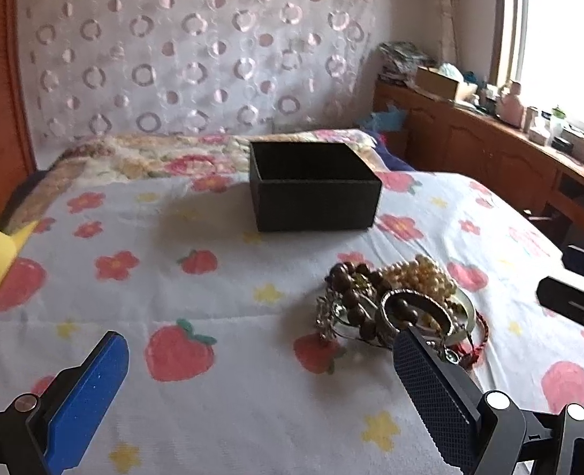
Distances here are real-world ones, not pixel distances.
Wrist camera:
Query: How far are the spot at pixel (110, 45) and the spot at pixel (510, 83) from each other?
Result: 2.31 m.
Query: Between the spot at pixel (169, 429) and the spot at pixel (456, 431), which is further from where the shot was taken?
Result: The spot at pixel (169, 429).
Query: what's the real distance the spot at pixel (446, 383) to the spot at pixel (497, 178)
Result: 1.63 m.
